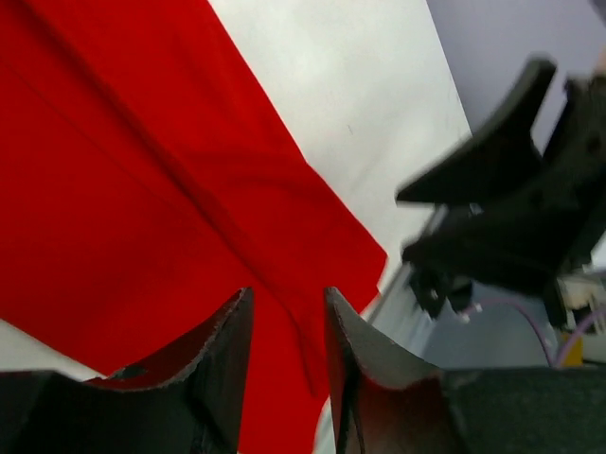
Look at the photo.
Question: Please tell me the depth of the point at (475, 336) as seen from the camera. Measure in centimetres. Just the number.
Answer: 55.4

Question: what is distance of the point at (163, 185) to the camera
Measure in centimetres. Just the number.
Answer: 23.4

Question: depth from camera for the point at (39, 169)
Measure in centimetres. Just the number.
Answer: 18.7

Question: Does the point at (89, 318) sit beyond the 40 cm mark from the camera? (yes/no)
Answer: no

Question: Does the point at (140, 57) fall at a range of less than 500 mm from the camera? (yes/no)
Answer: yes

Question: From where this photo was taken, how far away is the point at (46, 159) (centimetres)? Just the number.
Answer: 19.0

